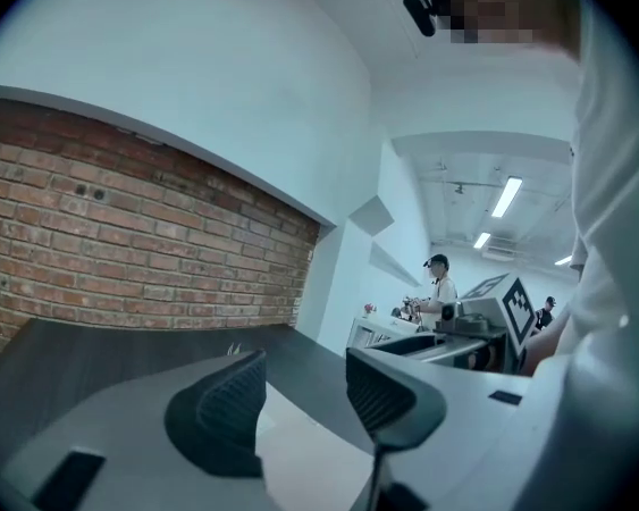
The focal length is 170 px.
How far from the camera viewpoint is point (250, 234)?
29.06 inches

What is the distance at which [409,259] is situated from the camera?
8.371ft

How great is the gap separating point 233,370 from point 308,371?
2.032 feet

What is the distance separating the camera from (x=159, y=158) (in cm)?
40.6

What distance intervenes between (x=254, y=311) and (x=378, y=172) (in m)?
1.016

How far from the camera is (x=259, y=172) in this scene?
0.590 metres

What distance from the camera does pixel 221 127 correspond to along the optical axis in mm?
448

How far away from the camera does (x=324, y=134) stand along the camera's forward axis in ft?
2.706

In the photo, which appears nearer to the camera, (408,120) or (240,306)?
(240,306)

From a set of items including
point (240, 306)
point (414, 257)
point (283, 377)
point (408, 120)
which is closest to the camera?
point (283, 377)

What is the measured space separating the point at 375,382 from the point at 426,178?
3.307m

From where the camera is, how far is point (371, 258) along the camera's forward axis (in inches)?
70.87

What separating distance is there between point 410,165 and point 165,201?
9.084 feet

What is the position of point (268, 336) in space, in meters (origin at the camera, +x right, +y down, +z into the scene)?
(-0.242, 0.390, 0.745)

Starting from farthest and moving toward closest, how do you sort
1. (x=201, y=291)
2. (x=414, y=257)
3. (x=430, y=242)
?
(x=430, y=242) → (x=414, y=257) → (x=201, y=291)

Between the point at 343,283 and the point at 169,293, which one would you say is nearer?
the point at 169,293

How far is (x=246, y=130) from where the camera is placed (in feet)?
1.698

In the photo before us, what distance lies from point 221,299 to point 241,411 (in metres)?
0.727

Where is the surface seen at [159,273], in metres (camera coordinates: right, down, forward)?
(-0.567, 0.056, 0.462)

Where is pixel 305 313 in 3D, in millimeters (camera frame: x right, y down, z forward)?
(-81, 361, 1013)

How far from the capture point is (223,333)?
629mm

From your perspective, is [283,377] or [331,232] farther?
[331,232]

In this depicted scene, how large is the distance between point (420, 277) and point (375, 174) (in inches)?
144.24
